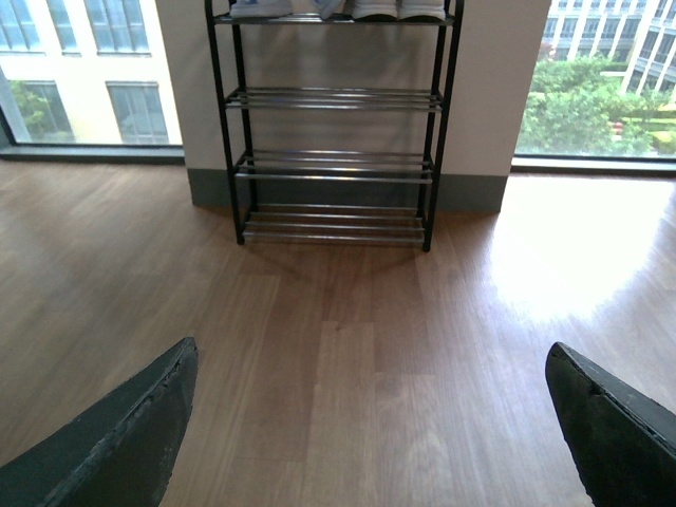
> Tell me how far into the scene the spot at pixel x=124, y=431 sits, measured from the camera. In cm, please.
It's 6.9 centimeters away.
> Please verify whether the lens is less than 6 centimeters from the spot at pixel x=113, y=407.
No.
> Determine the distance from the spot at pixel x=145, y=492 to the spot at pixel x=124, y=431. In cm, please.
That's roughly 1.5 centimeters.
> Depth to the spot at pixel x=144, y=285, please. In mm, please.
Depth: 955 millimeters.
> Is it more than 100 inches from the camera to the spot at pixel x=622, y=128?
No.
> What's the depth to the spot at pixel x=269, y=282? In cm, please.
It's roughly 97.3 centimeters from the lens.
